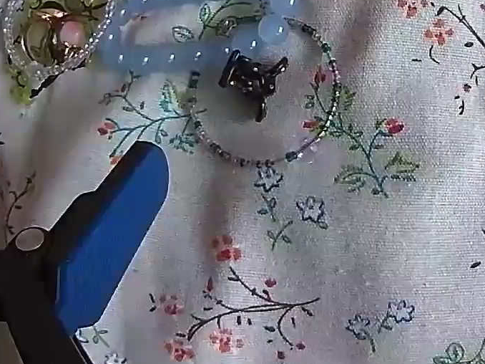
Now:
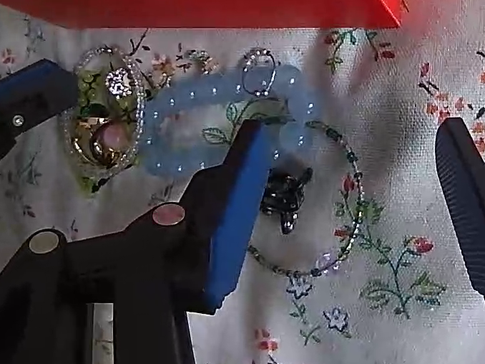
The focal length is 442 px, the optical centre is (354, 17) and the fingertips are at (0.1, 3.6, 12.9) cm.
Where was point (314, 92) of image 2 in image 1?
out of view
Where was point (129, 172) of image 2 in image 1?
[78, 73]
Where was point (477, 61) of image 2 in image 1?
out of view
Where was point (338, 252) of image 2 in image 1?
[310, 139]
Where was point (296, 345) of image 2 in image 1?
[262, 251]
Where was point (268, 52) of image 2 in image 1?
out of view
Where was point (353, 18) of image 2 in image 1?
out of view
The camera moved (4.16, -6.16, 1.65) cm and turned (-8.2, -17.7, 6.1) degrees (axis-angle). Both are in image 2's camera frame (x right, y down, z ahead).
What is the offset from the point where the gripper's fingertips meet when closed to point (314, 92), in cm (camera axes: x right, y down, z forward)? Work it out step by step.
Same point in image 1: out of view, so can't triangulate
Depth ≈ 15.5 cm
Right of the camera = (x − centre x) × depth ÷ focal length = (314 − 354) × 15.5 ÷ 442 = -1.4 cm
Down from the camera = (y − centre y) × depth ÷ focal length = (92 − 17) × 15.5 ÷ 442 = 2.6 cm
Offset = (right, down, depth) − fingertips = (-1.4, 2.6, 15.5) − (0.1, 3.6, 12.9) = (-1.5, -1.0, 2.6) cm
Between the fingers? no
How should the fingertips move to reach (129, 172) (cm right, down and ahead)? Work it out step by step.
Same point in image 1: (78, 73)
Lens distortion: too large to triangulate
Depth ≈ 17.0 cm
Right of the camera ≈ -10.1 cm
Down from the camera ≈ 6.9 cm
Offset = (right, down, depth) − fingertips = (-10.1, 6.9, 17.0) − (0.1, 3.6, 12.9) = (-10.2, 3.3, 4.1) cm
Between the fingers? no
